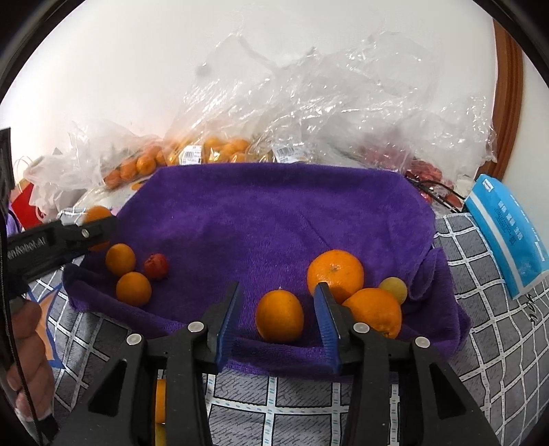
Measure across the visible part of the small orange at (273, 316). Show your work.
Actual size ≈ 3.0 cm
Opposite edges: (255, 316), (304, 316)
Apparent size = 304 − 255 = 49 px
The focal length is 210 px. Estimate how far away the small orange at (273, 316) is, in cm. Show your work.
Depth = focal length × actual size / apparent size = 210 × 3.0 / 49 = 12.9 cm
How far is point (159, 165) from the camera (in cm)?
35.1
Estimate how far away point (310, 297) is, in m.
0.155
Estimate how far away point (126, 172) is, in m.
0.317
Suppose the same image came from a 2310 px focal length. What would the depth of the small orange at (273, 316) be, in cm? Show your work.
Depth = focal length × actual size / apparent size = 2310 × 3.0 / 49 = 141.4 cm
